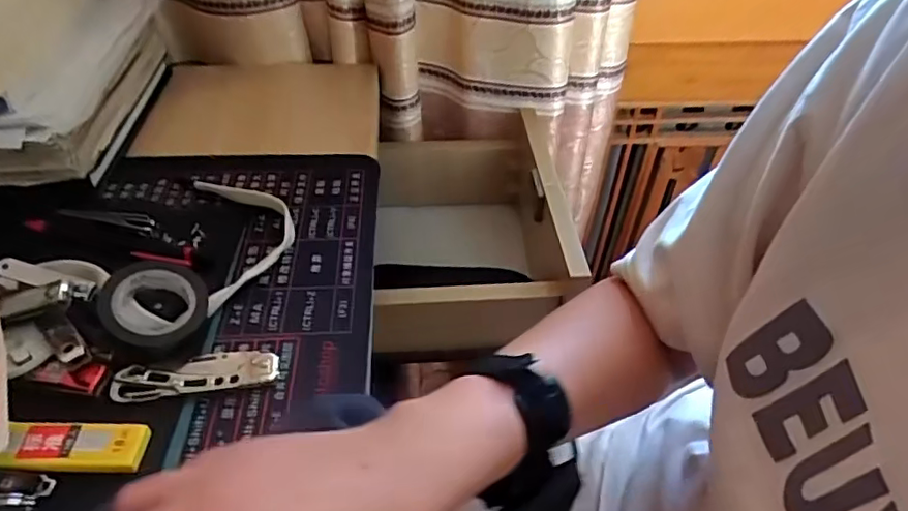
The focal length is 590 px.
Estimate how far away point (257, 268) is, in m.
0.416
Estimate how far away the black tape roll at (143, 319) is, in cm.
35.2
